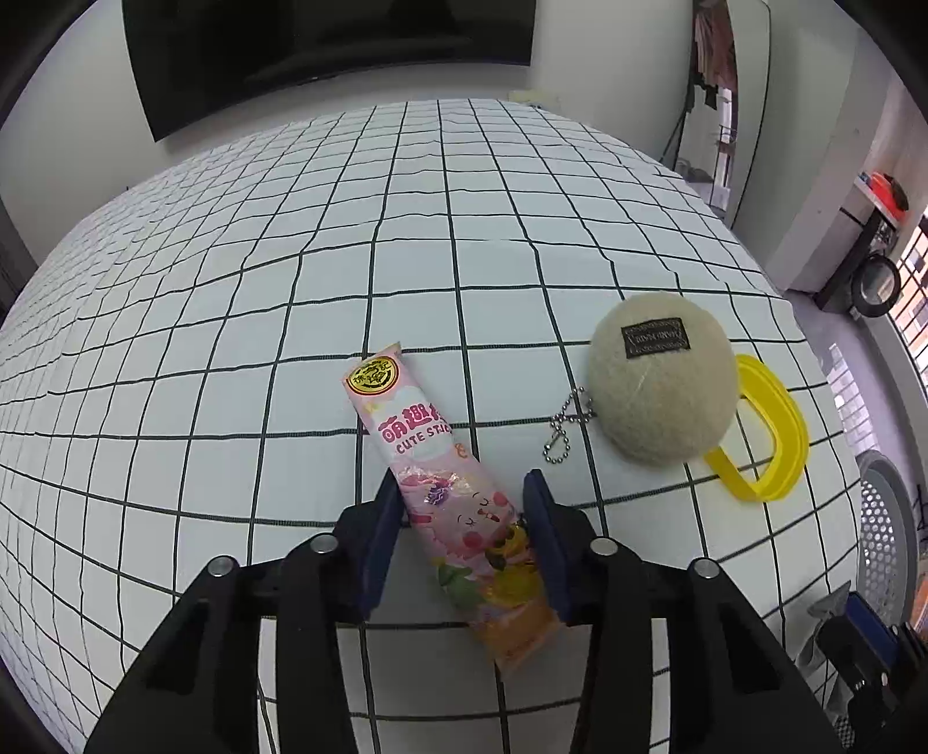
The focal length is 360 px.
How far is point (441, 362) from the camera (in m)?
0.16
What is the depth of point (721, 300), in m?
0.19
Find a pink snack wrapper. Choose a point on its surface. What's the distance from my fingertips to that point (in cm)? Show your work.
Where the fingertips would meet: at (464, 481), depth ≈ 13.1 cm
Pink snack wrapper: at (468, 527), depth ≈ 10.4 cm
Forward = object depth − fingertip depth = 10.4 − 13.1 = -2.7 cm
Right of the fingertips ≈ 0.1 cm
Down from the fingertips ≈ 0.8 cm
Distance = √(forward² + right² + down²) = √((-2.7)² + 0.1² + 0.8²) = 2.8 cm
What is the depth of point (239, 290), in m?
0.19
